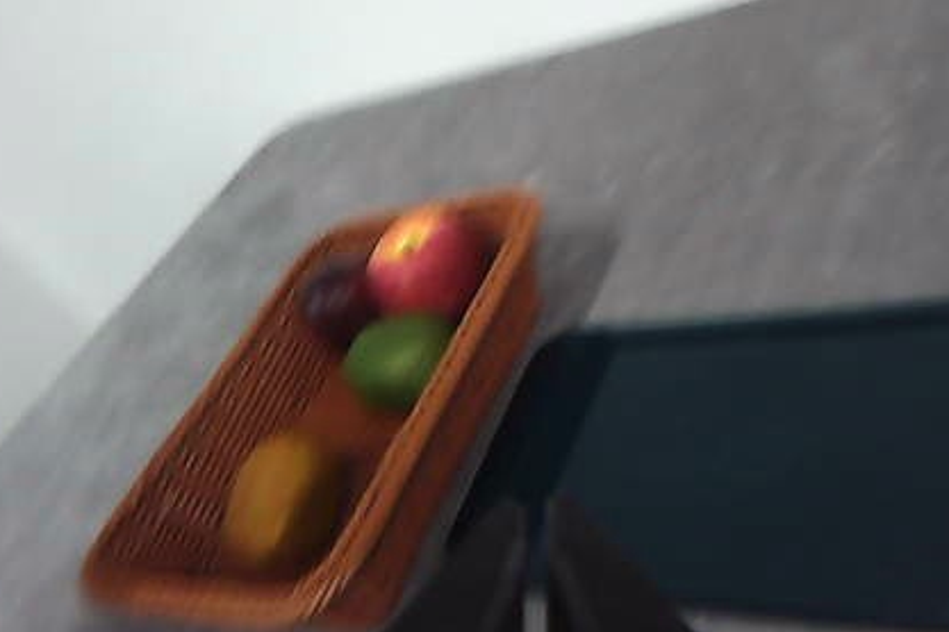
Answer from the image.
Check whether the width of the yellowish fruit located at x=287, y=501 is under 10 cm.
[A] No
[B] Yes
B
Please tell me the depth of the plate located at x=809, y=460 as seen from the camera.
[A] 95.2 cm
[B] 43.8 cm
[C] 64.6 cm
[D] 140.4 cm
B
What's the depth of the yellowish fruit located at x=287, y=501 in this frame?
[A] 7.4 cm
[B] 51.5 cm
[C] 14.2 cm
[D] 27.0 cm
B
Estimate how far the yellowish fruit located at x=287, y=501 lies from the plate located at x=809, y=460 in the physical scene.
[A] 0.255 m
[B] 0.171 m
A
